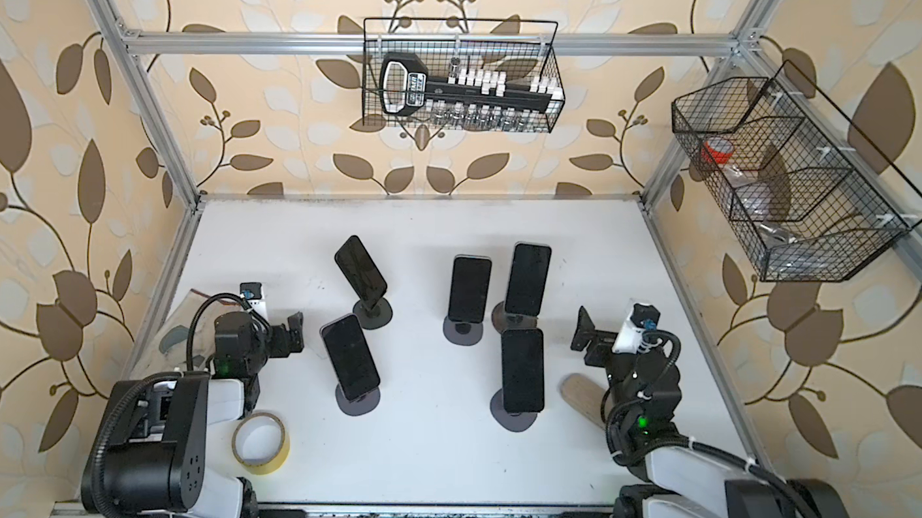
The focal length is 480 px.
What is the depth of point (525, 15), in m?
0.904
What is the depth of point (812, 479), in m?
0.463
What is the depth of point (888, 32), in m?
0.670
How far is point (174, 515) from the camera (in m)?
0.505
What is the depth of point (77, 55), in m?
0.841
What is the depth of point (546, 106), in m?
0.860
